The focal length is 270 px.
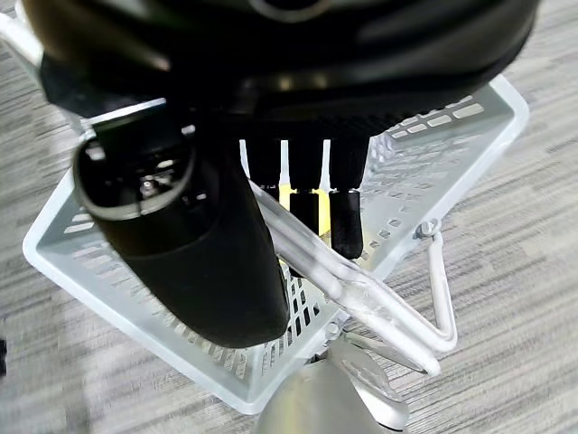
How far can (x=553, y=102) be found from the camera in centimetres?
70.1

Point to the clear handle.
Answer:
(361, 289)

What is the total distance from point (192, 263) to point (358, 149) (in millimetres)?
82

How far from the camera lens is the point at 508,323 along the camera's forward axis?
0.549 meters

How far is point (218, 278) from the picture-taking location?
73mm

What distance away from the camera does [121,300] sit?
0.266 meters

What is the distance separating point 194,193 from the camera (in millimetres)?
58

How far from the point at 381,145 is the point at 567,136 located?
24.04 inches

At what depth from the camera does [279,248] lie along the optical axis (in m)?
0.101

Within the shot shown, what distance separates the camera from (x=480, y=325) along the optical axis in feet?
1.812

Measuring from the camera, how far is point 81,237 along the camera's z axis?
26.0 centimetres

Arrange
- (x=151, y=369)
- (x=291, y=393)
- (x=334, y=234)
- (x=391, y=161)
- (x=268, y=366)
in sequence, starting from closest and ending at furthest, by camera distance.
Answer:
(x=334, y=234), (x=291, y=393), (x=268, y=366), (x=391, y=161), (x=151, y=369)

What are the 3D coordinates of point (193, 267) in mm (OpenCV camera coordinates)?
(-23, 10, 68)

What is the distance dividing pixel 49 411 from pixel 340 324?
0.701m

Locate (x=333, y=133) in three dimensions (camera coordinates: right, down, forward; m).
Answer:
(0.013, -0.027, 0.079)

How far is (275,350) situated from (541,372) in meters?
0.570

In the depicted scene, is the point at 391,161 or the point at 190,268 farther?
the point at 391,161

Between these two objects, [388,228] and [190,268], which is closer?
[190,268]
